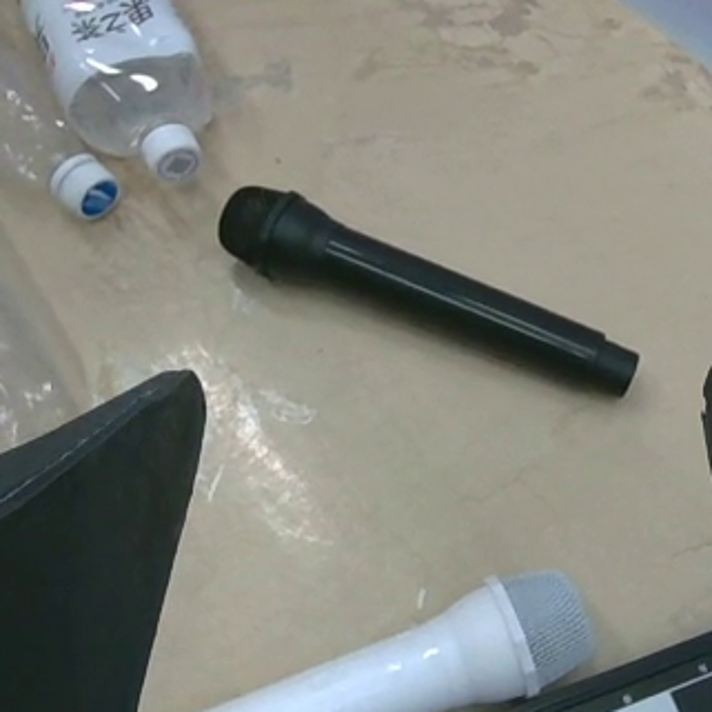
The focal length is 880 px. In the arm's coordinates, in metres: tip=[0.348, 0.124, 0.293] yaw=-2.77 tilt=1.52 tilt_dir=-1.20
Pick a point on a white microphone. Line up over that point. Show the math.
White microphone: at (517, 635)
Spot straight below the gripper: (424, 697)
Offset right in the picture ≈ 0.036 m
Offset up in the picture ≈ 0.021 m
Picture right, in the arm's axes = (cos(yaw), sin(yaw)) = (cos(-2.77), sin(-2.77)) = (-0.932, -0.363)
Picture up, in the arm's axes = (-sin(yaw), cos(yaw)) = (0.363, -0.932)
Move = offset right × picture right + offset up × picture up = 0.036 × (-0.932, -0.363) + 0.021 × (0.363, -0.932) = (-0.026, -0.033) m
Goal = tip + move = (0.348, 0.124) + (-0.026, -0.033) = (0.322, 0.091) m
Distance to move = √((-0.026)² + (-0.033)²) = 0.042 m
Lined up already (within 0.02 m)? 0.042 ≥ 0.02, so no
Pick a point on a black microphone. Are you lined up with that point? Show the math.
Black microphone: at (276, 231)
Spot straight below the gripper: (424, 697)
Offset right in the picture ≈ -0.084 m
Offset up in the picture ≈ 0.220 m
Picture right, in the arm's axes = (cos(yaw), sin(yaw)) = (cos(-2.77), sin(-2.77)) = (-0.932, -0.363)
Picture up, in the arm's axes = (-sin(yaw), cos(yaw)) = (0.363, -0.932)
Move = offset right × picture right + offset up × picture up = -0.084 × (-0.932, -0.363) + 0.220 × (0.363, -0.932) = (0.158, -0.175) m
Goal = tip + move = (0.348, 0.124) + (0.158, -0.175) = (0.506, -0.051) m
Distance to move = √(0.158² + (-0.175)²) = 0.236 m
Lined up (within 0.02 m)? 0.236 ≥ 0.02, so no
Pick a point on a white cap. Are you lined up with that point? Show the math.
White cap: at (89, 191)
Spot straight below the gripper: (424, 697)
Offset right in the picture ≈ -0.193 m
Offset up in the picture ≈ 0.256 m
Picture right, in the arm's axes = (cos(yaw), sin(yaw)) = (cos(-2.77), sin(-2.77)) = (-0.932, -0.363)
Picture up, in the arm's axes = (-sin(yaw), cos(yaw)) = (0.363, -0.932)
Move = offset right × picture right + offset up × picture up = -0.193 × (-0.932, -0.363) + 0.256 × (0.363, -0.932) = (0.273, -0.169) m
Goal = tip + move = (0.348, 0.124) + (0.273, -0.169) = (0.621, -0.045) m
Distance to move = √(0.273² + (-0.169)²) = 0.321 m
Lined up (within 0.02 m)? 0.321 ≥ 0.02, so no
